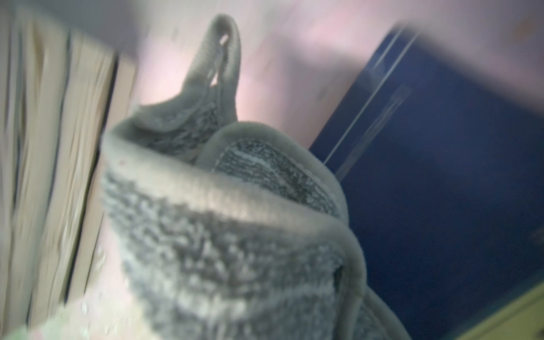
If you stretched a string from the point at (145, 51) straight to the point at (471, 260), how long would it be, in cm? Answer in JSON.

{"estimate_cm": 19.1}

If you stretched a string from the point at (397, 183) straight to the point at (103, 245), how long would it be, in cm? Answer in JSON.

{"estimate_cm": 20.2}

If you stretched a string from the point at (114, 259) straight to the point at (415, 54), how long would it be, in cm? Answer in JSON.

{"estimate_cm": 21.9}

